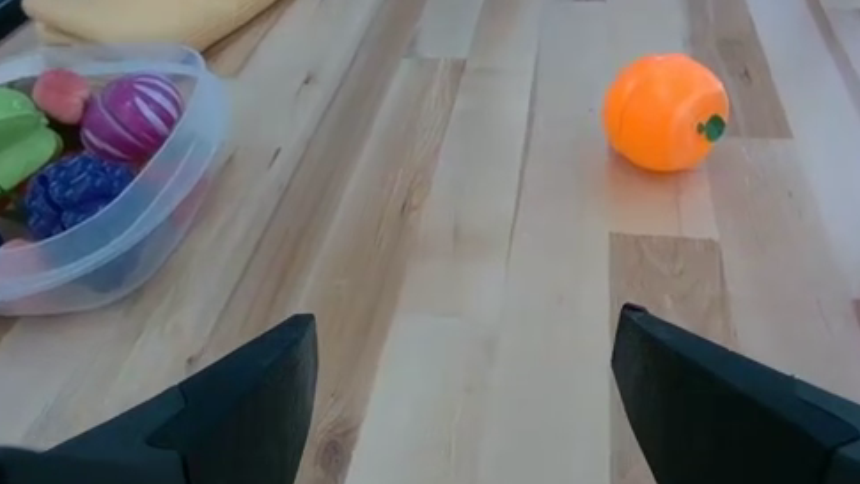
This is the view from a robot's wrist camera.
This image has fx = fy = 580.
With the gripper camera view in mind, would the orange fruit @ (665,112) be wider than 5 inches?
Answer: No.
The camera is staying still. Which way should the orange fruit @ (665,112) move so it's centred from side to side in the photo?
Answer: Left.
